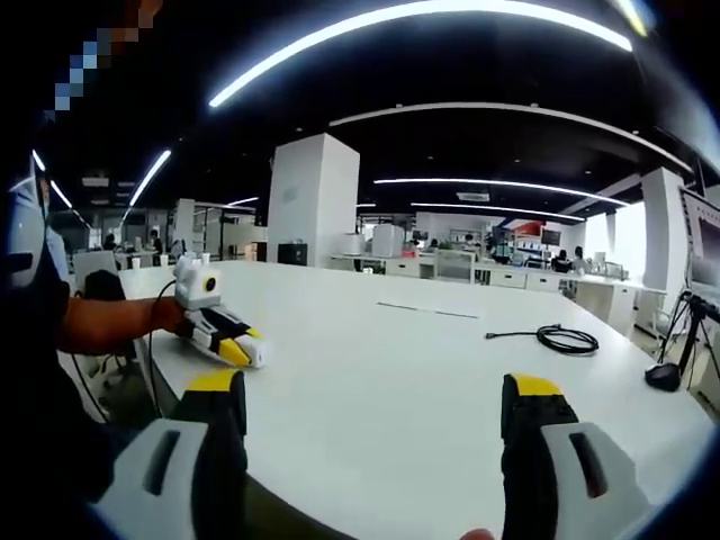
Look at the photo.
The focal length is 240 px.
* **farther target (pixel 318,179, pixel 344,261):** pixel 344,261
* **Distance (pixel 397,251, pixel 331,361) (feet):** 8.7
* **relative depth pixel 397,251 wrt pixel 537,326 (feet):** 8.0
